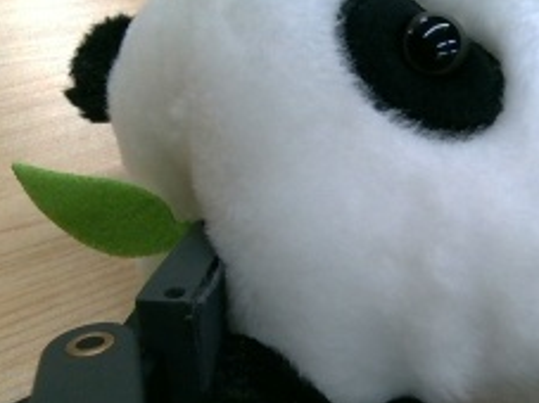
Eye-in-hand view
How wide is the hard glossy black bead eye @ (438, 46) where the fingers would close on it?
1.1cm

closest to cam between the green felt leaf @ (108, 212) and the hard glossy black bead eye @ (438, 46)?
the hard glossy black bead eye

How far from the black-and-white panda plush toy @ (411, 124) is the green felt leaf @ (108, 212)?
7.1cm

